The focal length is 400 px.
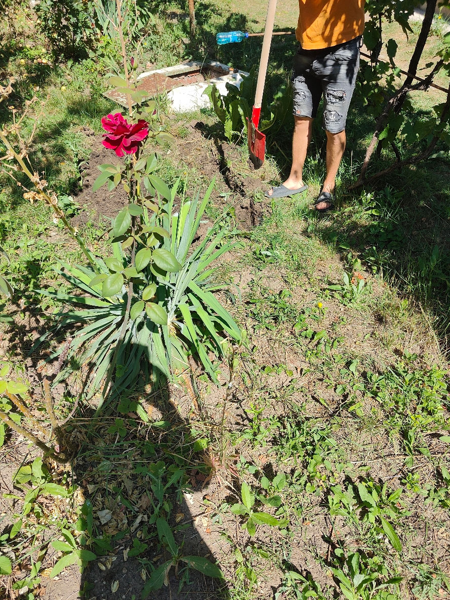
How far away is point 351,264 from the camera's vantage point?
9.50 ft

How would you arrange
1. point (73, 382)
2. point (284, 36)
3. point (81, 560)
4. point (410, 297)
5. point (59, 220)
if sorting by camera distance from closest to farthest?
1. point (81, 560)
2. point (73, 382)
3. point (410, 297)
4. point (59, 220)
5. point (284, 36)

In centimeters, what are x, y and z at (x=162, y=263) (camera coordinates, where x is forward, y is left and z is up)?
(152, 23, 14)

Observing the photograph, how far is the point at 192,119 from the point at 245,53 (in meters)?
2.19

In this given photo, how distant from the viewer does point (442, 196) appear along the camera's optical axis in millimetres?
3327

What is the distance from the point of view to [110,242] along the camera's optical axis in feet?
6.11

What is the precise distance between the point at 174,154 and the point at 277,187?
1.07 meters

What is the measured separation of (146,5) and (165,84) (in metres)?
2.60

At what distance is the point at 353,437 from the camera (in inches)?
79.3

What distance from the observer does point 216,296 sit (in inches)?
104

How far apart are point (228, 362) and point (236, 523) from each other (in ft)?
2.72

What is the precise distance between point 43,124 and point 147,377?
3322 millimetres

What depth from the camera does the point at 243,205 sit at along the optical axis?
3.23m

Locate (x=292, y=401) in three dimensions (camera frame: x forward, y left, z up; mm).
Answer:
(2150, -360, -542)

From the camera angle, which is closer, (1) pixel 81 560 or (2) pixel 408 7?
(1) pixel 81 560

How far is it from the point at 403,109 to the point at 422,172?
58 centimetres

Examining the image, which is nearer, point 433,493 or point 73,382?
point 433,493

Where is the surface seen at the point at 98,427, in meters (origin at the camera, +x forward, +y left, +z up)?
(2.00, 0.63, -0.63)

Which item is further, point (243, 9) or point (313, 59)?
point (243, 9)

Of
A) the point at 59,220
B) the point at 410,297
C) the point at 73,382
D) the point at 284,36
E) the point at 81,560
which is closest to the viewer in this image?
the point at 81,560

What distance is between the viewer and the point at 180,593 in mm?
1555

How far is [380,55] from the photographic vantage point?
5.69 metres

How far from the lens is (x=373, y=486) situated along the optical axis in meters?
1.83
